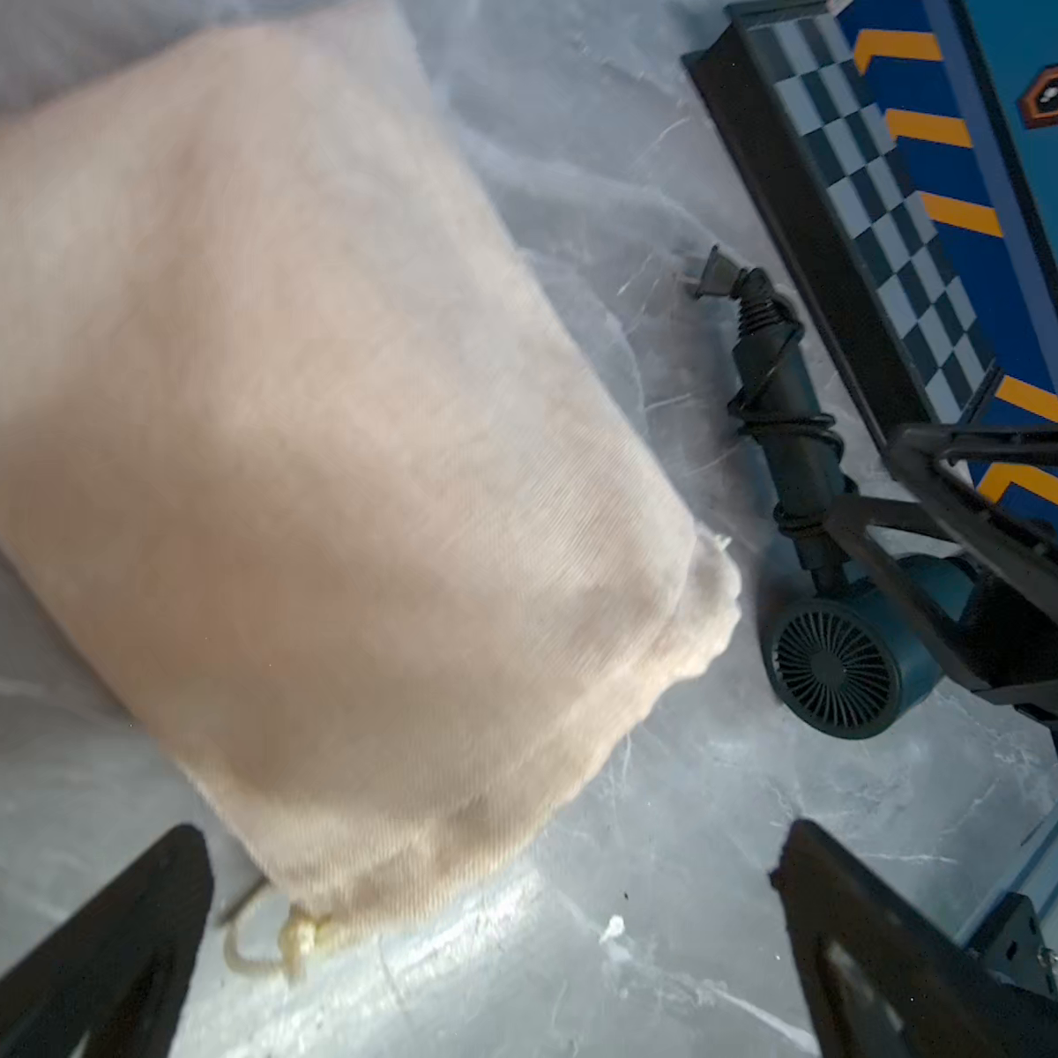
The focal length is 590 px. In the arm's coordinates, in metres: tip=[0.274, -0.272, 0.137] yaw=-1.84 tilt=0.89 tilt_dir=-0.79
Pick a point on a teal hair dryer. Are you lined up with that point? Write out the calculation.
Teal hair dryer: at (851, 661)
Going straight down, the gripper lands at: (367, 801)
Error right in the image: about 0.242 m
Error up in the image: about 0.038 m
Image right, in the arm's axes = (cos(yaw), sin(yaw)) = (cos(-1.84), sin(-1.84)) = (-0.266, -0.964)
Image up, in the arm's axes = (-sin(yaw), cos(yaw)) = (0.964, -0.266)
Move = error right * image right + error up * image up = 0.242 * (-0.266, -0.964) + 0.038 * (0.964, -0.266) = (-0.028, -0.243) m
Target = tip + move = (0.274, -0.272) + (-0.028, -0.243) = (0.246, -0.515) m
Distance to move = sqrt((-0.028)^2 + (-0.243)^2) = 0.245 m
Lined up (within 0.02 m)? 0.245 >= 0.02, so no
